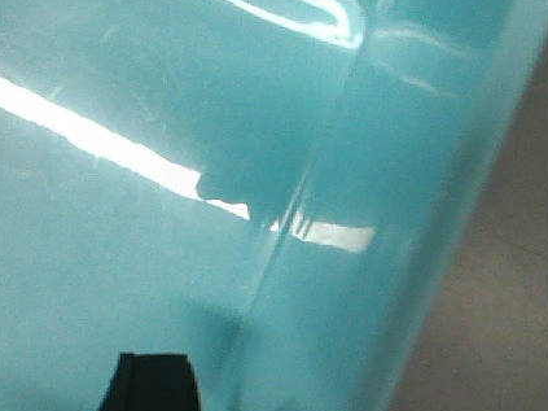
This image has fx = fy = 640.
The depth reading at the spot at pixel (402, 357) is 18.7 cm.
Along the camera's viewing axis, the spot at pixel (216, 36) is 17.0 cm out.
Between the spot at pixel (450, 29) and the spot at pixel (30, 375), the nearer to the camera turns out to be the spot at pixel (450, 29).
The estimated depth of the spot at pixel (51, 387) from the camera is 16.1 cm.
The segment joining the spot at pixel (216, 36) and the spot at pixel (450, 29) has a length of 8.3 cm.
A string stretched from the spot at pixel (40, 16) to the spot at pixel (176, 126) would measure 4.7 cm.
